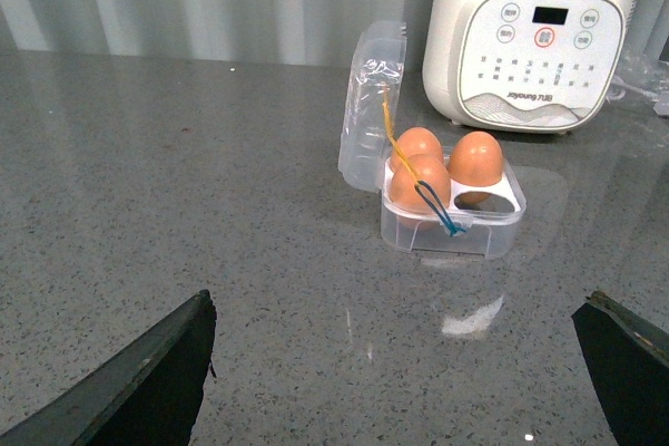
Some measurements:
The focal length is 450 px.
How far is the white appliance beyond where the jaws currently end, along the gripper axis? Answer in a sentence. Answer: In the pointing direction, the distance still to close between the jaws and the white appliance is 37.8 cm.
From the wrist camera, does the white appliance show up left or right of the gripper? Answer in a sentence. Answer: With respect to the fingers, the white appliance is located on the right.
